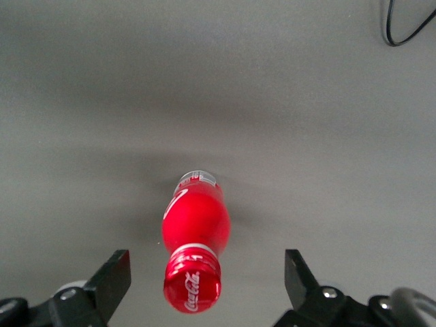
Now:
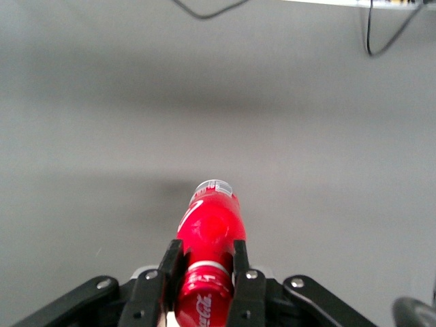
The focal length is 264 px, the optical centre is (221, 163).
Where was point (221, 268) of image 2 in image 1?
moved
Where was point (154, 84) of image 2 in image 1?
[51, 54]
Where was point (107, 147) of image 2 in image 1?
out of view
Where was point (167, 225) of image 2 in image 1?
[68, 275]
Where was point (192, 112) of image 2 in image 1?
[111, 103]
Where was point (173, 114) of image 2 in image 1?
[80, 104]
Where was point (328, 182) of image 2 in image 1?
[318, 222]
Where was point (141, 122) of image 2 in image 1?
[27, 115]
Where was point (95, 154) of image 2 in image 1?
out of view
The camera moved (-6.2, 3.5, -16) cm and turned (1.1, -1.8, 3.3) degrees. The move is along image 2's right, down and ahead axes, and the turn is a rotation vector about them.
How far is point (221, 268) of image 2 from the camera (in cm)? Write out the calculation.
In image 1: it moved, so can't triangulate
Depth by eye ≈ 13.3 cm
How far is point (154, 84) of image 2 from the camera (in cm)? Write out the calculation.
In image 1: (51, 54)
Lens distortion: small
Without the rotation = (51, 54) rotated by (-1.1, 1.8, -3.3) degrees = (58, 71)
Shift in x = 58 - 154 = -96 px
Pixels from centre = 58 - 221 = -163 px
Depth = (focal length × move right - pixels from centre × move ahead) / shift = (264 × (-6.2) - (-163) × (-16)) / (-96) = (-1636.8 - 2608) / (-96) = -4244.8 / (-96) = 44.2 cm
